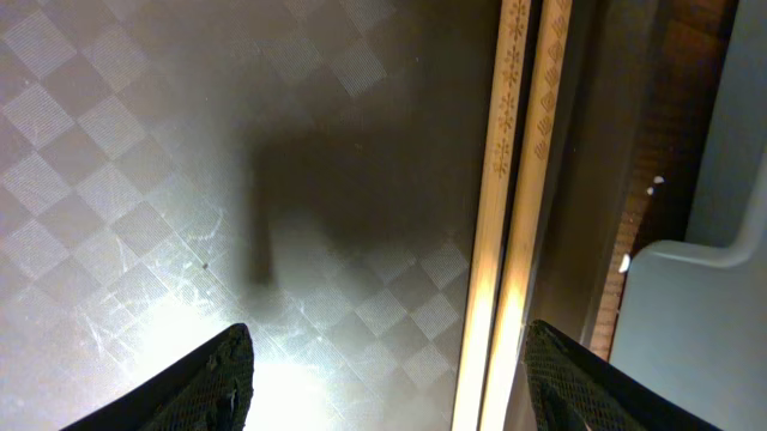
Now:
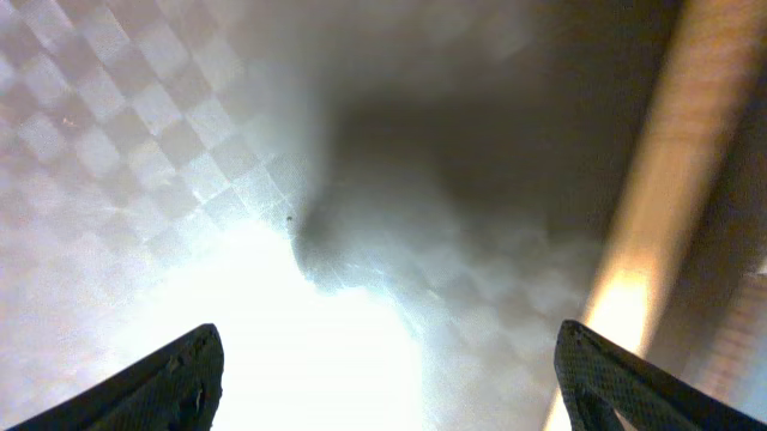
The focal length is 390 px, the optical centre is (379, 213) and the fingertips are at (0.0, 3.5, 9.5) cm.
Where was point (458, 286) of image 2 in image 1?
[346, 327]
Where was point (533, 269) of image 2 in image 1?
[416, 298]
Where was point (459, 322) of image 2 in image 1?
[354, 365]
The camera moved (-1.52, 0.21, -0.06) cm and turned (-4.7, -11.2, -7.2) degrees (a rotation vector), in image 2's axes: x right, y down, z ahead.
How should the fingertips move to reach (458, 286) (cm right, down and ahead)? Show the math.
In image 1: (346, 327)
Lens distortion: small
Corrected for the turn = (346, 327) rotated by (4.7, 11.2, 7.2) degrees = (410, 293)
Shift in x = 410 - 458 = -48 px
Pixels from centre = 410 - 379 = 31 px
Depth = (focal length * move right - pixels from centre * move ahead) / shift = (390 * (-1.52) - 31 * (-0.06)) / (-48) = (-592.8 - (-1.86)) / (-48) = -590.94 / (-48) = 12.3 cm
Right of the camera = (x - centre x) * depth / focal length = (458 - 379) * 12.3 / 390 = 2.5 cm
Down from the camera = (y - centre y) * depth / focal length = (286 - 213) * 12.3 / 390 = 2.3 cm
From the fingertips = (right, down, depth) - fingertips = (2.5, 2.3, 12.3) - (0.0, 3.5, 9.5) = (2.5, -1.2, 2.8) cm
Between the fingers? no
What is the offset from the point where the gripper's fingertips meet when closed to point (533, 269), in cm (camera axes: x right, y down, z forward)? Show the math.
In image 1: (416, 298)
Lens distortion: small
Corrected for the turn = (416, 298) rotated by (4.7, 11.2, 7.2) degrees = (485, 276)
Shift in x = 485 - 533 = -48 px
Pixels from centre = 485 - 379 = 106 px
Depth = (focal length * move right - pixels from centre * move ahead) / shift = (390 * (-1.52) - 106 * (-0.06)) / (-48) = (-592.8 - (-6.36)) / (-48) = -586.44 / (-48) = 12.2 cm
Right of the camera = (x - centre x) * depth / focal length = (533 - 379) * 12.2 / 390 = 4.8 cm
Down from the camera = (y - centre y) * depth / focal length = (269 - 213) * 12.2 / 390 = 1.8 cm
From the fingertips = (right, down, depth) - fingertips = (4.8, 1.8, 12.2) - (0.0, 3.5, 9.5) = (4.8, -1.7, 2.7) cm
Between the fingers? no
